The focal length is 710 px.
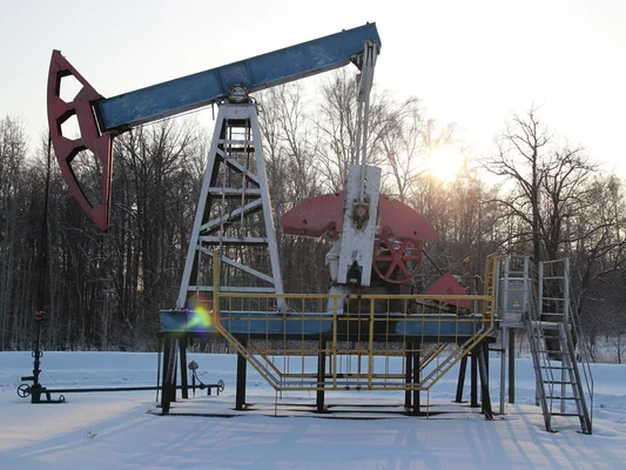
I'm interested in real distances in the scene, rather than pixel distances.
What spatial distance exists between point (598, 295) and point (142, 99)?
30.3 meters

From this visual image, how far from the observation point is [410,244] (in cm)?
1014

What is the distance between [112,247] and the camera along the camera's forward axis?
33.8 metres

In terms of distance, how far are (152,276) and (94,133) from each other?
22276mm

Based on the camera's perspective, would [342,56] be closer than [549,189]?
Yes

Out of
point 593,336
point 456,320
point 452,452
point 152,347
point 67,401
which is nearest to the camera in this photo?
point 452,452

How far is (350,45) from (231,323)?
4394 mm

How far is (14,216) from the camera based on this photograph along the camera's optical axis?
34.5 meters

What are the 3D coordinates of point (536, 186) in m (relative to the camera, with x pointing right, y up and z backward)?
(8.05, 1.76, -25.60)

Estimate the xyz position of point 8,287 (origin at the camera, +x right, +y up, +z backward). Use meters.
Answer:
(-14.00, -2.41, -32.91)

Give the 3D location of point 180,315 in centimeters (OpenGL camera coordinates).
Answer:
(-173, -105, -930)

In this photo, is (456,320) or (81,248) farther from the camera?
(81,248)

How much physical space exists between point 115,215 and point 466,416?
26.5m

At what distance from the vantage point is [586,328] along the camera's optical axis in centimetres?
3198

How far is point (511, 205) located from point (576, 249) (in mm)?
16349

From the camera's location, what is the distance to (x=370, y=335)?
28.6 feet

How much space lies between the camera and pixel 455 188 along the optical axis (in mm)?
31881

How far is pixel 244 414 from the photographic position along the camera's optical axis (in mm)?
9266

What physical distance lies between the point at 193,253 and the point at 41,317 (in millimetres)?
2553

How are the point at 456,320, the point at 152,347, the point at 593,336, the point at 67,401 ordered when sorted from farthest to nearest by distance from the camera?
the point at 593,336, the point at 152,347, the point at 67,401, the point at 456,320

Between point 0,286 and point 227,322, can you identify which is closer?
point 227,322

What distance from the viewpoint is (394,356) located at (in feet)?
58.2

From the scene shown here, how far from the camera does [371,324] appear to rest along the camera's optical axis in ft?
28.6
